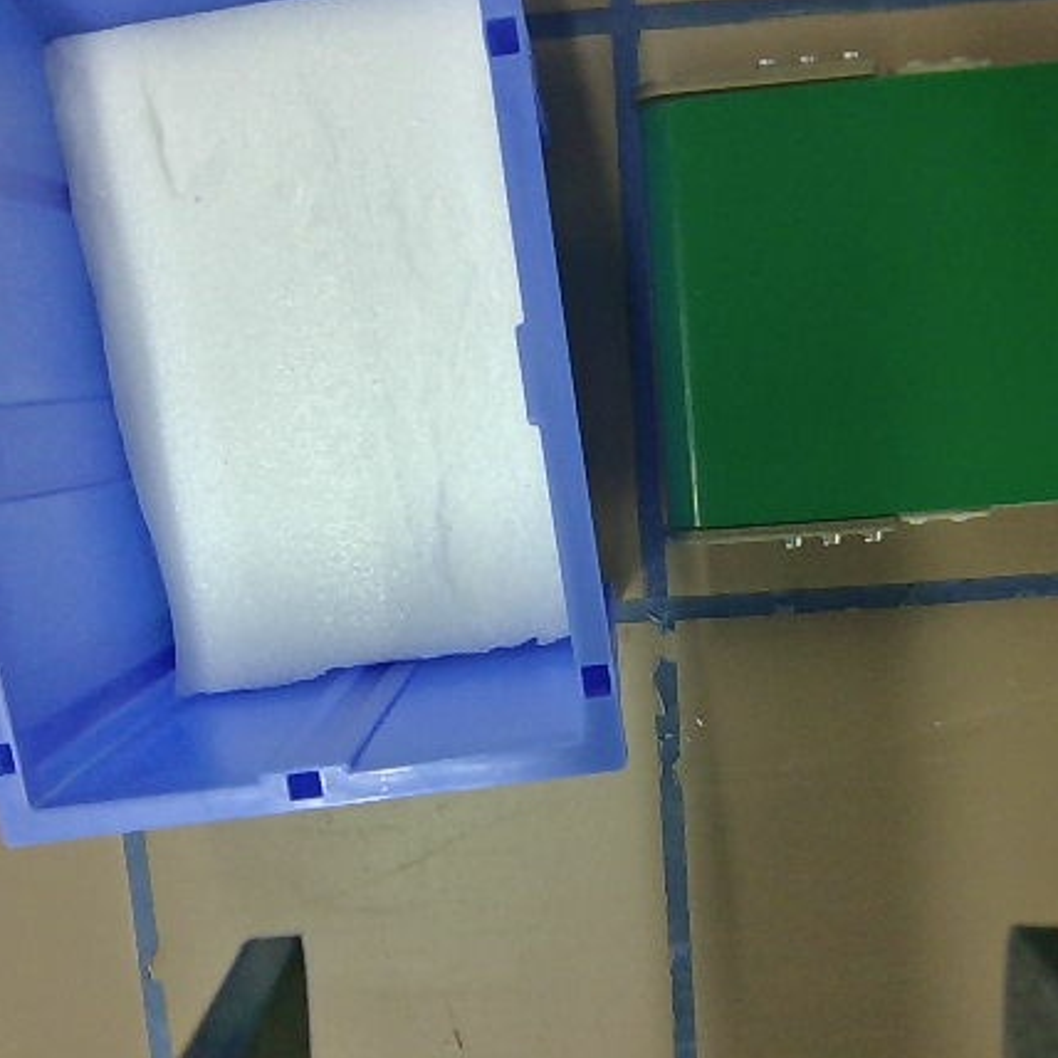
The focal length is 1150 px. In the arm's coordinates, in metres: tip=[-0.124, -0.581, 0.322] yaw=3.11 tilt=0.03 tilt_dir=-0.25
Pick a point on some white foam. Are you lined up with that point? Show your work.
White foam: pixel (285, 166)
Where the gripper would land: (622, 645)
Error right in the picture ≈ -0.123 m
Error up in the picture ≈ 0.175 m
Picture right, in the arm's axes = (cos(yaw), sin(yaw)) = (cos(3.11), sin(3.11)) = (-1.000, 0.032)
Picture up, in the arm's axes = (-sin(yaw), cos(yaw)) = (-0.032, -1.000)
Move = error right · picture right + error up · picture up = -0.123 · (-1.000, 0.032) + 0.175 · (-0.032, -1.000) = (0.117, -0.179) m
Target = tip + move = (-0.124, -0.581) + (0.117, -0.179) = (-0.007, -0.760) m
Length of the move = √(0.117² + (-0.179)²) = 0.214 m
Lined up (within 0.02 m)? 0.214 ≥ 0.02, so no
